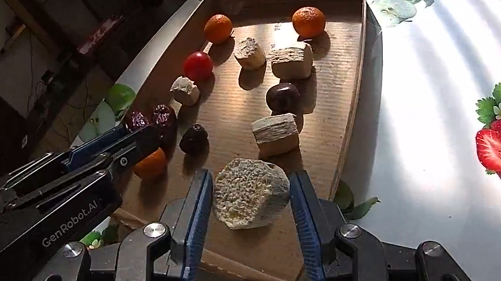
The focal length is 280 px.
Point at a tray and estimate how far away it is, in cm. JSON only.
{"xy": [264, 257], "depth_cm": 16.7}
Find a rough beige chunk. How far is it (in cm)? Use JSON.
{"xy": [251, 189], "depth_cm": 11.3}
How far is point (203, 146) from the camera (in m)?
0.243
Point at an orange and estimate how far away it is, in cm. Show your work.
Pixel: (310, 21)
Edge pixels: (293, 26), (325, 18)
Apparent size = √((325 - 293)² + (26 - 18)²) = 33 px
Real size ≈ 3.2 cm
Depth = focal length × real size / apparent size = 280 × 3.2 / 33 = 27.2 cm
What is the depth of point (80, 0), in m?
1.570
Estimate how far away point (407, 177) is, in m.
0.162
